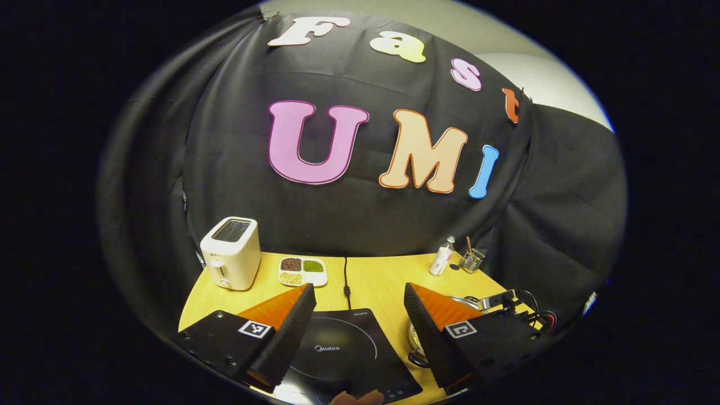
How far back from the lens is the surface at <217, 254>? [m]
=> 0.300
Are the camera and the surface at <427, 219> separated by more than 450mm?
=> Yes.
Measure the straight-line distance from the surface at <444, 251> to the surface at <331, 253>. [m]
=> 0.428
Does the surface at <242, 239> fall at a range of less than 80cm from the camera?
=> Yes.
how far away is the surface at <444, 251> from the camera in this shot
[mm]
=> 585
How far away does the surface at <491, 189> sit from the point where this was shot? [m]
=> 0.735
